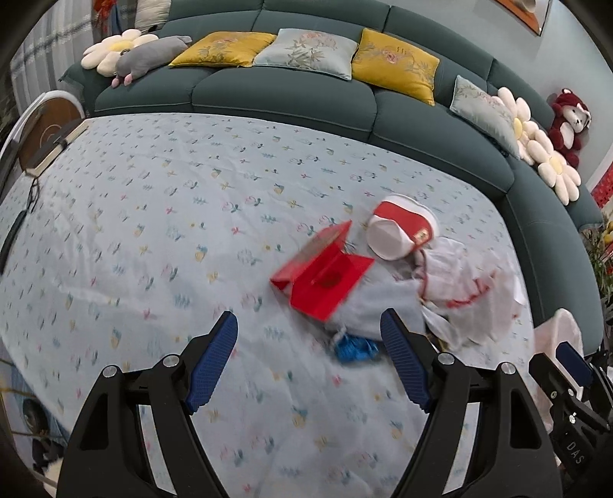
Input: So how far away from us is the point at (500, 219) in this picture, in millimetres? Tell me briefly.
Output: That's 383 mm.
Input: Can you tell how far the point at (215, 412) is from the camera, in millimetres? Tell me briefly.
Output: It's about 155 mm away.
Input: I need to know: is the point at (276, 316) nearer the camera than the point at (437, 209) is?
Output: yes
Input: Which is the more distant of the point at (458, 290) and the point at (278, 140)? Tell me briefly.
Output: The more distant is the point at (278, 140).
